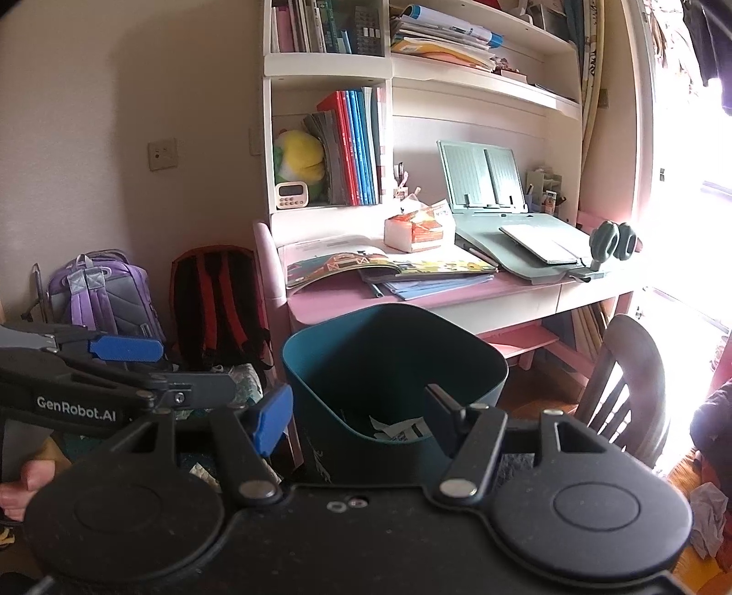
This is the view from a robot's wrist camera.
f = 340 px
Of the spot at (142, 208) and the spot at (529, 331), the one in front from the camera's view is the spot at (142, 208).
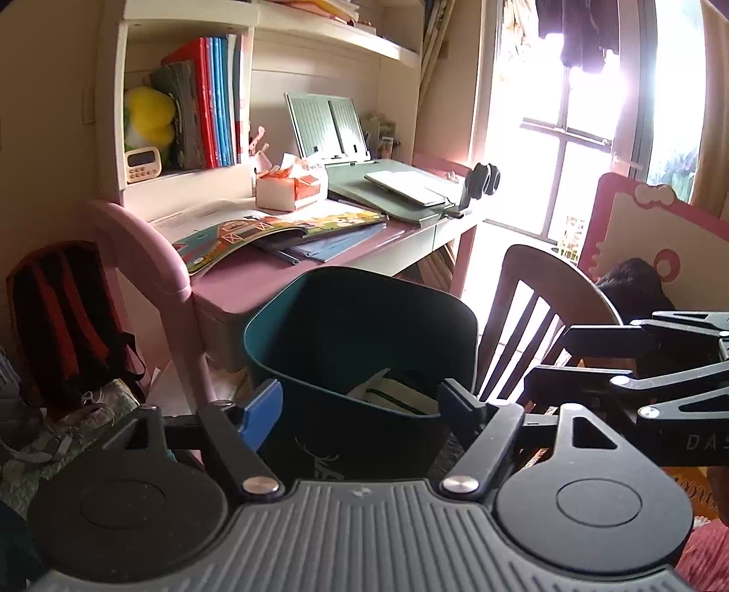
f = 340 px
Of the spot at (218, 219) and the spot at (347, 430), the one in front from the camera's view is the spot at (347, 430).
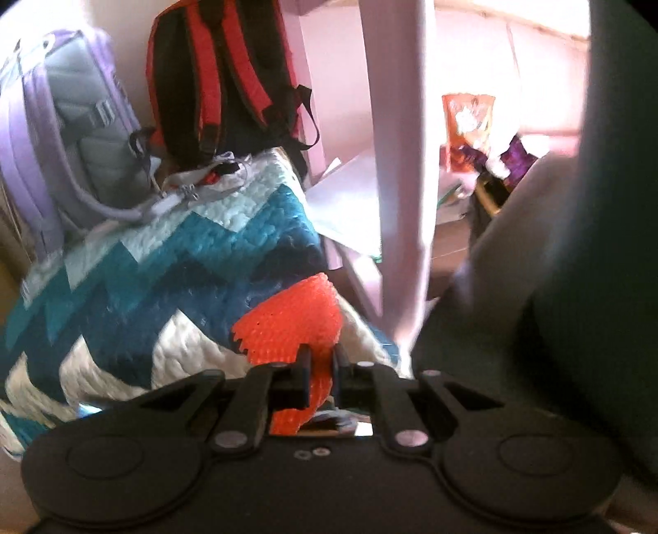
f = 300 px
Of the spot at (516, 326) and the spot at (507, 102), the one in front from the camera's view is the spot at (516, 326).
